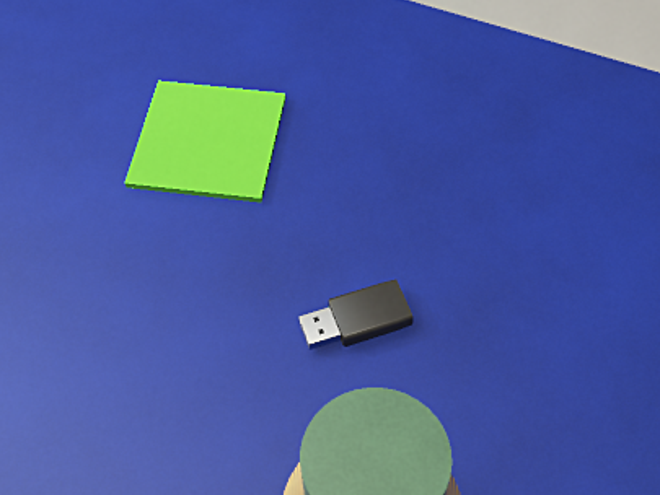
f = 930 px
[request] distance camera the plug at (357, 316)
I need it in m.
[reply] It's about 0.330 m away.
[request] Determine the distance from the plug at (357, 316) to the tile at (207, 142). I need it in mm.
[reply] They're about 103 mm apart.
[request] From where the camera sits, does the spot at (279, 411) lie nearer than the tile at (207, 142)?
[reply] Yes
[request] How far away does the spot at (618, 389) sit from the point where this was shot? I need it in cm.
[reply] Approximately 32.0 cm.
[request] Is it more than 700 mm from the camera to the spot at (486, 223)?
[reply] No
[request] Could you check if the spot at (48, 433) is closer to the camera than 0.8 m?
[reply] Yes
